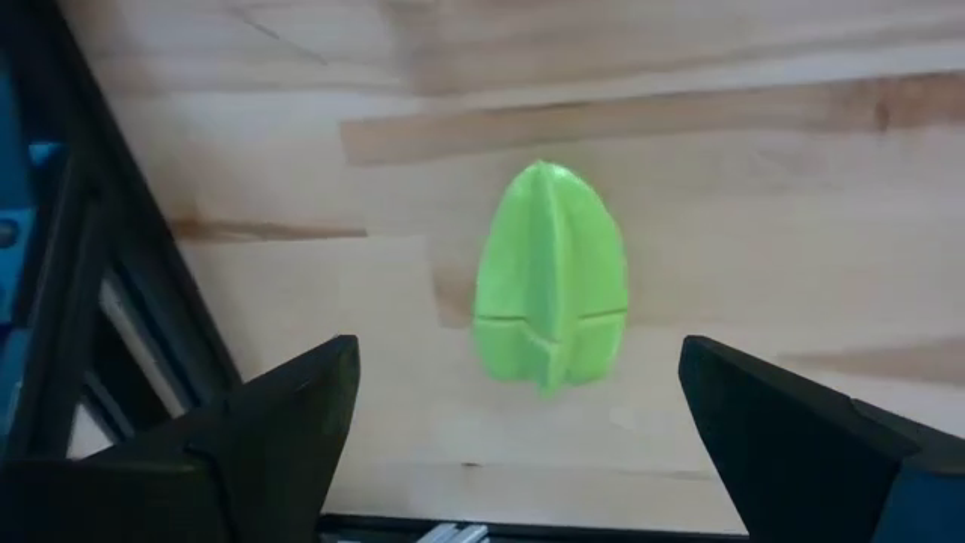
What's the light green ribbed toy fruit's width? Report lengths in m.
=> around 0.05 m
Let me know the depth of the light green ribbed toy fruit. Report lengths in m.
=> around 0.15 m
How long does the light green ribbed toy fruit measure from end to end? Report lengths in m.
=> around 0.07 m
